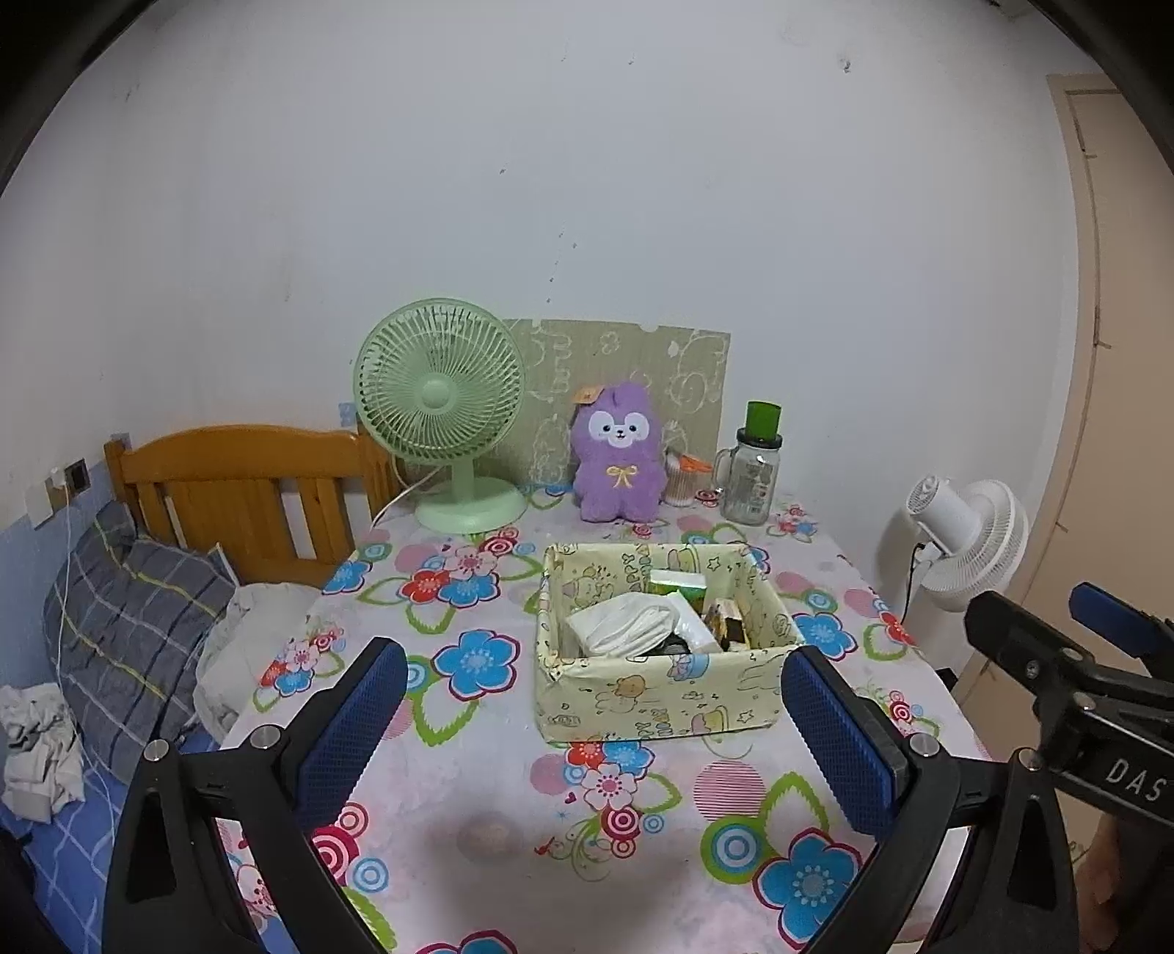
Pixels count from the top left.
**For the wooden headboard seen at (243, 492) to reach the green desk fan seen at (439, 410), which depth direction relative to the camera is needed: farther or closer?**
closer

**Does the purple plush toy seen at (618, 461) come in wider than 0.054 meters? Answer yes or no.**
Yes

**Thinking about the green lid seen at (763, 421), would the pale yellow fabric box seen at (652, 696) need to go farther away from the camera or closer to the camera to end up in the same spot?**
farther

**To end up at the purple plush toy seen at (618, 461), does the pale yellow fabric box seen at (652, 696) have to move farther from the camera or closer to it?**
farther

